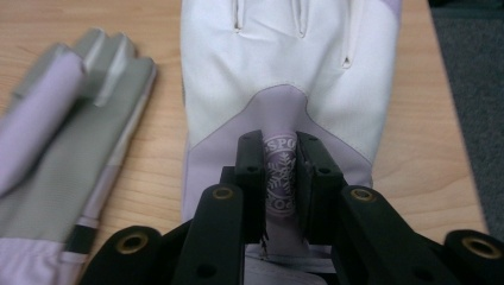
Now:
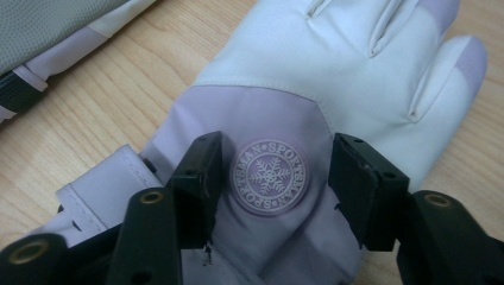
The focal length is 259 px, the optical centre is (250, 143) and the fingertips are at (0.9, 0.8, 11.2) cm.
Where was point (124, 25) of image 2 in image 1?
[126, 151]
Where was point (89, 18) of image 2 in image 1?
[105, 158]
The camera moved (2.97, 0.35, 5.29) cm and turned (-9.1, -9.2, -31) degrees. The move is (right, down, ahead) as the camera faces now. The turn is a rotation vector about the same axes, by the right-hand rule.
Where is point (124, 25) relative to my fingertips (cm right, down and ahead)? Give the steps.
In image 1: (126, 151)
Lens distortion: small
Corrected for the turn = (126, 151) rotated by (9.1, 9.2, 31) degrees = (193, 60)
Shift in x = 193 - 124 = 69 px
Pixels from centre = 193 - 250 = -57 px
Depth = (focal length * move right - pixels from centre * move ahead) / shift = (259 * 2.97 - (-57) * 5.29) / 69 = (769.23 - (-301.53)) / 69 = 1070.76 / 69 = 15.5 cm
Right of the camera ~ -7.7 cm
Down from the camera ~ -7.1 cm
From the fingertips = (right, down, depth) - fingertips = (-7.7, -7.1, 15.5) - (0.9, 0.8, 11.2) = (-8.6, -7.9, 4.3) cm
Between the fingers? no
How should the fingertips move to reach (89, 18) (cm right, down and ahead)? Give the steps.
In image 1: (105, 158)
Lens distortion: small
Corrected for the turn = (105, 158) rotated by (9.1, 9.2, 31) degrees = (174, 56)
Shift in x = 174 - 89 = 85 px
Pixels from centre = 174 - 250 = -76 px
Depth = (focal length * move right - pixels from centre * move ahead) / shift = (259 * 2.97 - (-76) * 5.29) / 85 = (769.23 - (-402.04)) / 85 = 1171.27 / 85 = 13.8 cm
Right of the camera = (x - centre x) * depth / focal length = (89 - 250) * 13.8 / 259 = -8.6 cm
Down from the camera = (y - centre y) * depth / focal length = (18 - 143) * 13.8 / 259 = -6.7 cm
From the fingertips = (right, down, depth) - fingertips = (-8.6, -6.7, 13.8) - (0.9, 0.8, 11.2) = (-9.5, -7.5, 2.6) cm
Between the fingers? no
